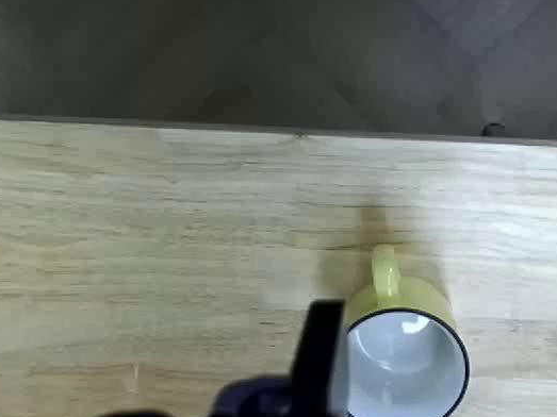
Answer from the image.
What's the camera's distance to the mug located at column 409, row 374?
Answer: 60.0 centimetres
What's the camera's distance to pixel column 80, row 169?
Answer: 60.6 centimetres
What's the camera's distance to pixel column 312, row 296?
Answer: 60.7 centimetres
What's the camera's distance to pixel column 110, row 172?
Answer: 60.4 centimetres
